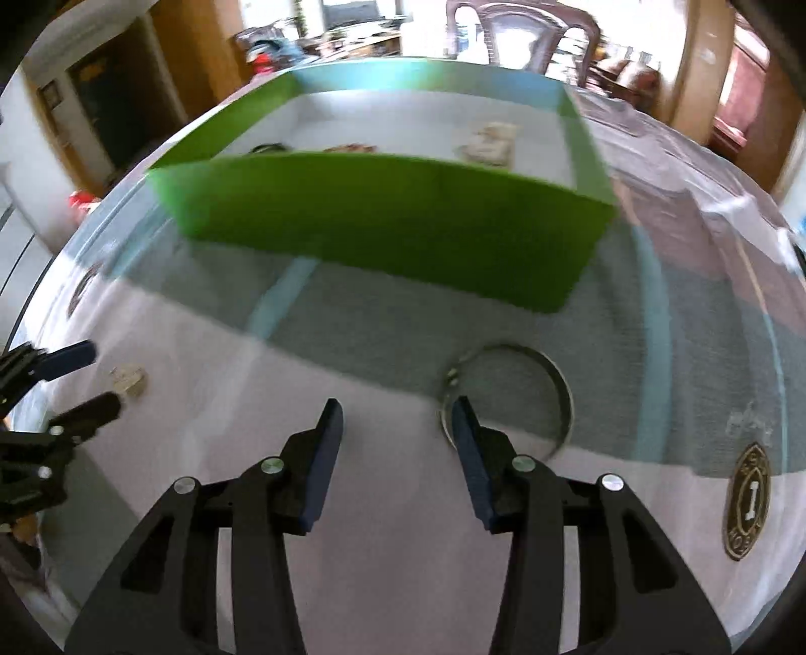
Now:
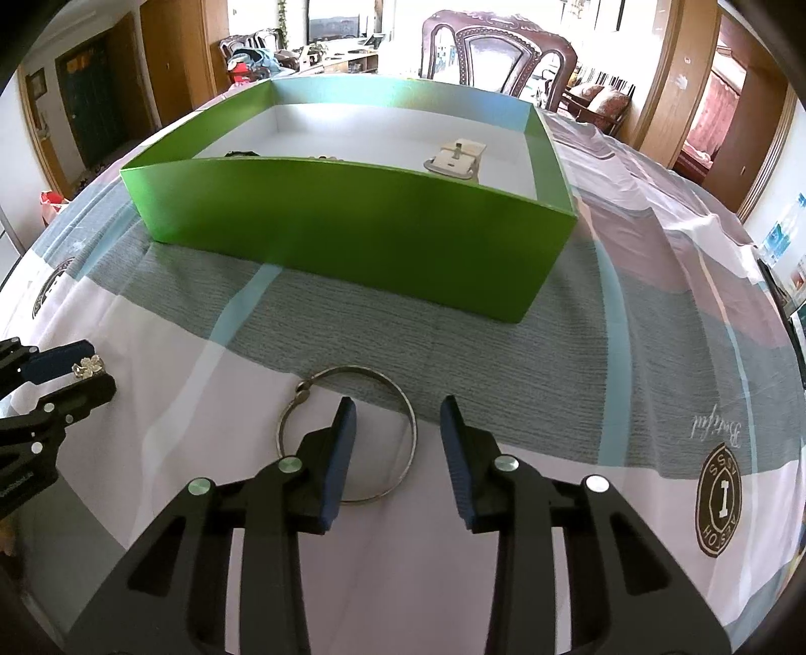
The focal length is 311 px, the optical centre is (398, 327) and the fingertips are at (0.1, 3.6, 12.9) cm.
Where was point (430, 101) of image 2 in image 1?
[459, 83]
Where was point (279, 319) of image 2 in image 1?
[316, 312]
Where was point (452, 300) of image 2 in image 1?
[492, 290]
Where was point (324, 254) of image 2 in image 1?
[358, 246]
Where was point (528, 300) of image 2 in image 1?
[567, 289]
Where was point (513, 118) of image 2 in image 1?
[543, 97]
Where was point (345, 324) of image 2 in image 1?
[382, 317]
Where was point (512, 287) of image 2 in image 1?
[552, 279]
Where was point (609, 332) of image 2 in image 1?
[648, 323]
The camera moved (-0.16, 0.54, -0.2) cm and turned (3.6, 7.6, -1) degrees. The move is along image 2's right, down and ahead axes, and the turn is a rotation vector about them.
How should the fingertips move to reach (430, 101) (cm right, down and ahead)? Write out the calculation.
Same point in image 1: (459, 83)
Lens distortion: too large to triangulate
Estimated depth ~ 23.2 cm
Right of the camera ~ 2.9 cm
Down from the camera ~ -21.0 cm
From the fingertips = (right, down, depth) - fingertips = (2.9, -21.0, 23.2) - (0.1, 3.6, 12.9) = (2.8, -24.6, 10.3) cm
Between the fingers? no
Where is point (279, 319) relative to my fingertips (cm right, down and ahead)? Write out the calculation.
Same point in image 1: (316, 312)
Lens distortion: too large to triangulate
Estimated depth ~ 15.2 cm
Right of the camera ~ -6.1 cm
Down from the camera ~ -0.4 cm
From the fingertips = (right, down, depth) - fingertips = (-6.1, -0.4, 15.2) - (0.1, 3.6, 12.9) = (-6.2, -4.0, 2.3) cm
Between the fingers? no
